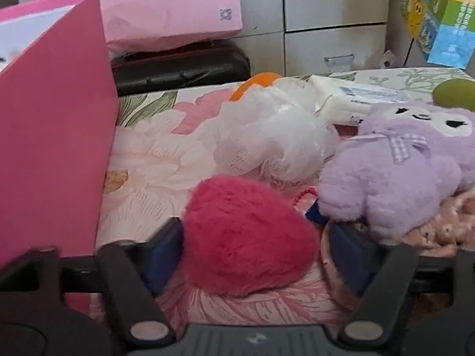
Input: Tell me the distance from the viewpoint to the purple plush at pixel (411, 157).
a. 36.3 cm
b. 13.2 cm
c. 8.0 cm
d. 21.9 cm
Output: b
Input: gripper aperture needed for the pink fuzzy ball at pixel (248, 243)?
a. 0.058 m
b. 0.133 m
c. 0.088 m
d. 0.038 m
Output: a
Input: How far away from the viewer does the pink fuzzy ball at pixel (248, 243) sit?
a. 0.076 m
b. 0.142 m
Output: b
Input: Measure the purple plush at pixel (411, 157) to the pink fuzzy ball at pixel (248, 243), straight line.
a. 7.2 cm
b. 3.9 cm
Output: a
